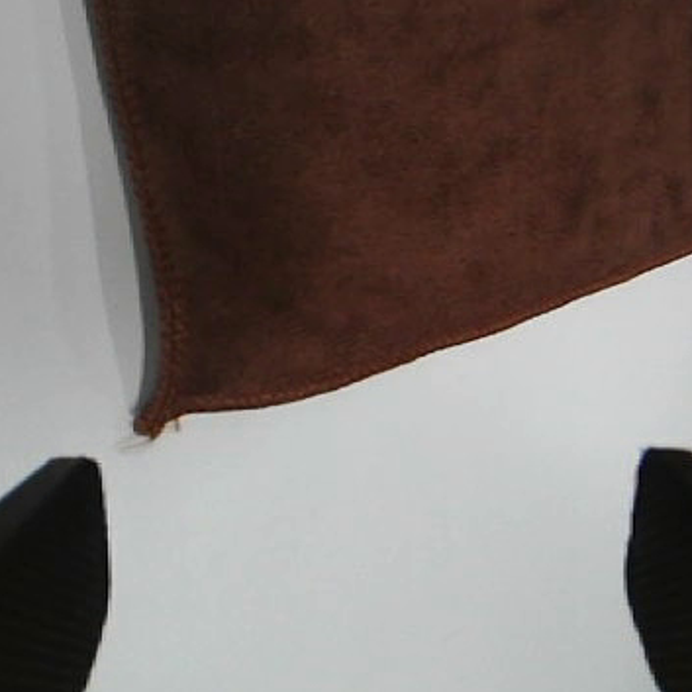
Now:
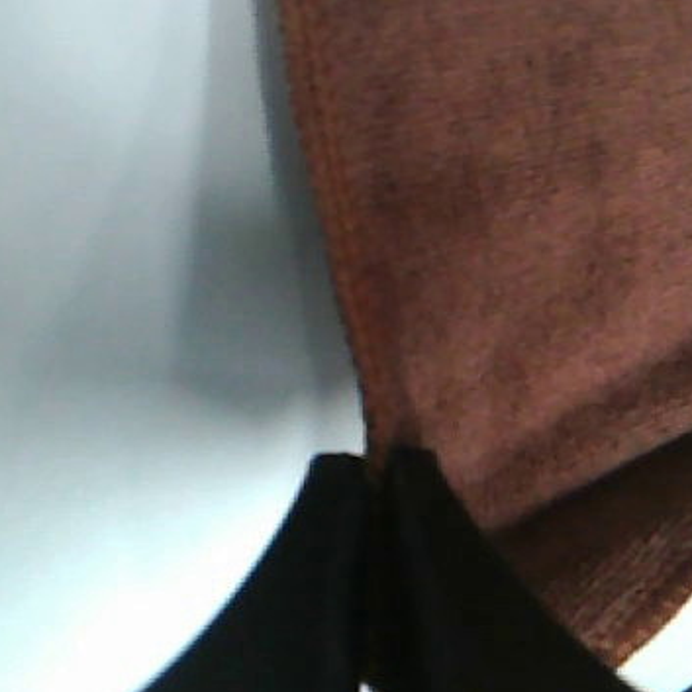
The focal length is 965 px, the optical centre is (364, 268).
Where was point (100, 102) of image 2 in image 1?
[50, 375]
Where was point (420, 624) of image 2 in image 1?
on the gripper
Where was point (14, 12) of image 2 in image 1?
[3, 332]
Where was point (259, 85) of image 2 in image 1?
[145, 354]
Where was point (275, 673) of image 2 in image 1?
on the gripper
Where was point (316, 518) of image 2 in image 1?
on the gripper
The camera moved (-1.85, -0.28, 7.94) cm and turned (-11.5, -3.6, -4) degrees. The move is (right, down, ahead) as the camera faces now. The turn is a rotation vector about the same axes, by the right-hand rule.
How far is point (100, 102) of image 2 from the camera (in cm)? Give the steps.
Match in image 1: (50, 375)
Lens distortion: small
Corrected for the turn = (50, 375) rotated by (11.5, 3.6, 4) degrees = (116, 161)
Disparity in y = 161 - 102 = 59 px
Pixels from centre = 161 - 268 = -107 px
Depth = (focal length * move down - pixels from centre * move ahead) / disparity = (965 * (-0.28) - (-107) * 7.94) / 59 = (-270.2 - (-849.58)) / 59 = 579.38 / 59 = 9.8 cm
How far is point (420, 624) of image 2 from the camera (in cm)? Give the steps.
Match in image 1: it moves with the camera, so can't triangulate
Depth by eye ~ 8.0 cm
